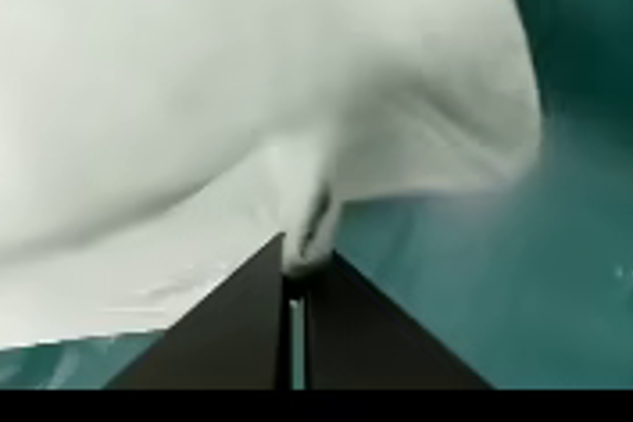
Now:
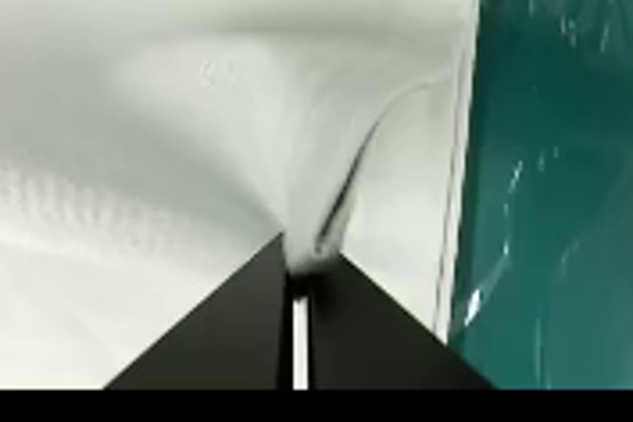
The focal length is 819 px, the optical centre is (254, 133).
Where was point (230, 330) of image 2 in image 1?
on the gripper
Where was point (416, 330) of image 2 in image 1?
on the gripper
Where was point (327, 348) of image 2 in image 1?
on the gripper
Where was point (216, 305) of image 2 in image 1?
on the gripper
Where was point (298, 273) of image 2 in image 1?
on the gripper
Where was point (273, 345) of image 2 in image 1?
on the gripper
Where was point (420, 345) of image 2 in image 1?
on the gripper
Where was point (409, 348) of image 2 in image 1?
on the gripper
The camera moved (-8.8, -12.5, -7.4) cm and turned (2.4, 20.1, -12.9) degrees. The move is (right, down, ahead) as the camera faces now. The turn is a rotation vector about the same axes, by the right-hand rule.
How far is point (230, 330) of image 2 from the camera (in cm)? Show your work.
Same point in image 1: it moves with the camera, so can't triangulate
Depth by eye ≈ 12.0 cm
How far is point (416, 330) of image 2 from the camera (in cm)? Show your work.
Same point in image 1: it moves with the camera, so can't triangulate
Depth by eye ≈ 12.2 cm
